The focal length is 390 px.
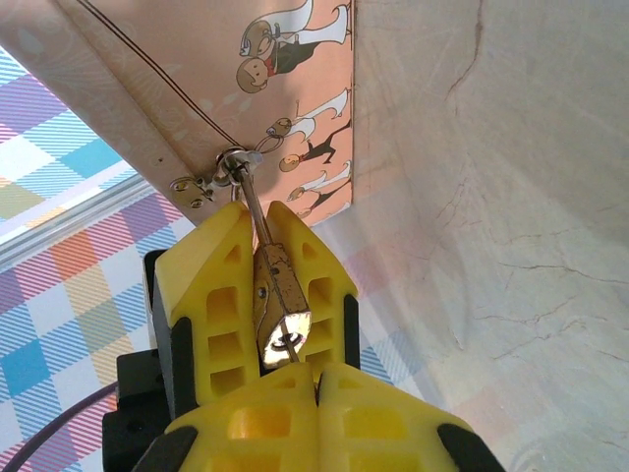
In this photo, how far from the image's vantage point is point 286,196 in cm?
19.6

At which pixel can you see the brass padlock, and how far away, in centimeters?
(278, 289), 10.6 centimeters

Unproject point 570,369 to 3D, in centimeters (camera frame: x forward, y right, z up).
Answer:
(11.0, 7.5, -3.8)

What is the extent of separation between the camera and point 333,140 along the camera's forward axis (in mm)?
174

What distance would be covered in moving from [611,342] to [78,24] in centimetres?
13.9

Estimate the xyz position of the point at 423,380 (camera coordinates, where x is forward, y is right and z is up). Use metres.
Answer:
(0.361, 0.106, -0.134)

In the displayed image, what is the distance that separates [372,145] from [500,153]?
81 millimetres

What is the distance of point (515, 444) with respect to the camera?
0.197 metres

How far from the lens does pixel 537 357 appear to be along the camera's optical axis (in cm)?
12.6

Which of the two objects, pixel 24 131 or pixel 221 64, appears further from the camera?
pixel 24 131

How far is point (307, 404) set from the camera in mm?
70

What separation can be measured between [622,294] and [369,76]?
0.099 metres

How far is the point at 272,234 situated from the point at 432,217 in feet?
0.204

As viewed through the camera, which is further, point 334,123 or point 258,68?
point 334,123

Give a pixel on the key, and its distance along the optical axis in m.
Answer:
(292, 344), 0.113 m

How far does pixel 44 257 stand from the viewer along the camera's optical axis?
0.844m

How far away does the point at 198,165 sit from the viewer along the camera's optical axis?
140mm

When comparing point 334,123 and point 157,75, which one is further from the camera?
point 334,123

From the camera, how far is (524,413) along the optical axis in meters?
0.163
